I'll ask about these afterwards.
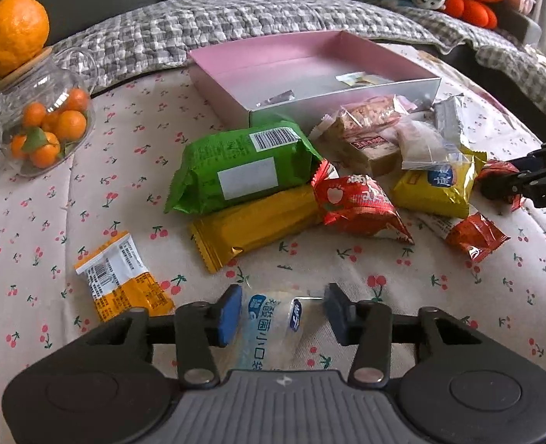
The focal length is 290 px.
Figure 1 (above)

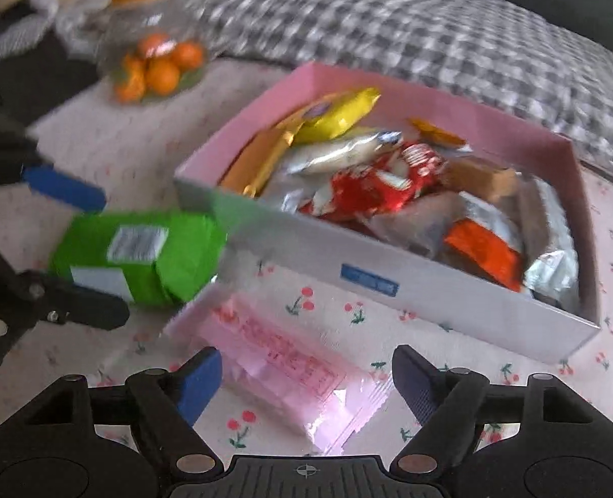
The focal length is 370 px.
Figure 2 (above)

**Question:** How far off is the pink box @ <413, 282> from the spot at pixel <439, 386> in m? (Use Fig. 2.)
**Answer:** 0.092 m

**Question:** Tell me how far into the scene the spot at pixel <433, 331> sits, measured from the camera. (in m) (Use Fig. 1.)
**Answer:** 0.074 m

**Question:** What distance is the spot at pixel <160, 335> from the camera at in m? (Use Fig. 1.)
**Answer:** 0.086 m

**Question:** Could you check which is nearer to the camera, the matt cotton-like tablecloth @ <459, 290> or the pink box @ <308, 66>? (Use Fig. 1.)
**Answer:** the matt cotton-like tablecloth

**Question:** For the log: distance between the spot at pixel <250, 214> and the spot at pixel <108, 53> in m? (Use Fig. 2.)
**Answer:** 0.314 m

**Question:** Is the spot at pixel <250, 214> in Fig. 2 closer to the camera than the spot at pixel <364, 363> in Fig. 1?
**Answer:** nope

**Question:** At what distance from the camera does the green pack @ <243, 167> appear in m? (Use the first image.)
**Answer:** 0.178 m

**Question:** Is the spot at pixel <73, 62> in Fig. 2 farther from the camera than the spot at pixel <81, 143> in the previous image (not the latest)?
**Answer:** yep

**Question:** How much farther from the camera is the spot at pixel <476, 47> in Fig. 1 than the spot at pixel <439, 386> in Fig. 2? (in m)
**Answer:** 0.424 m

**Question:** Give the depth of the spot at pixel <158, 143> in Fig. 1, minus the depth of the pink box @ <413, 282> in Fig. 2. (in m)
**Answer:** 0.079 m

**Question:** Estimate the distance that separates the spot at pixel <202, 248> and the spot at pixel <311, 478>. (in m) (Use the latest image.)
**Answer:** 0.162 m

